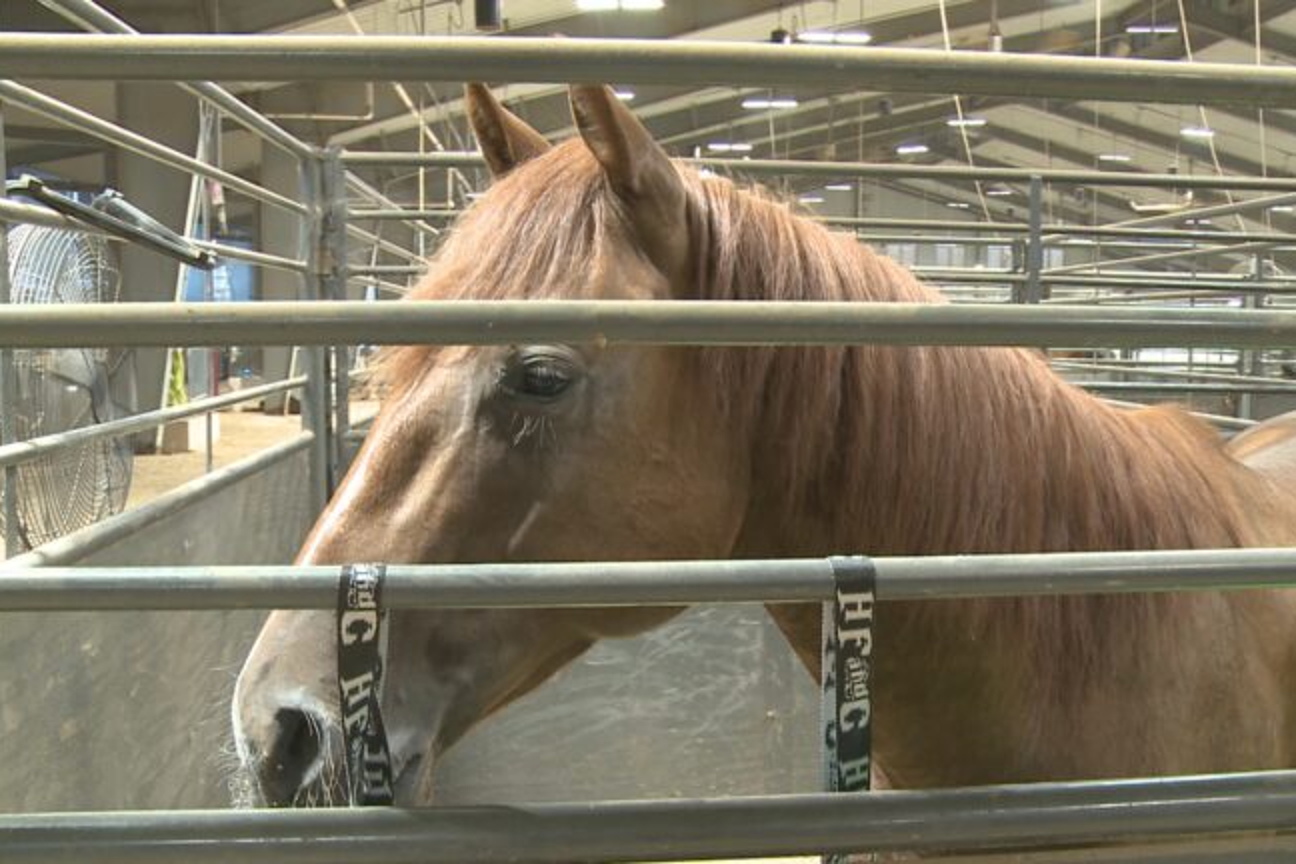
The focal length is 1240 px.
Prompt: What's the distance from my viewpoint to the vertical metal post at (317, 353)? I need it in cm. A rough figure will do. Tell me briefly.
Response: The camera is separated from the vertical metal post at (317, 353) by 321 centimetres.

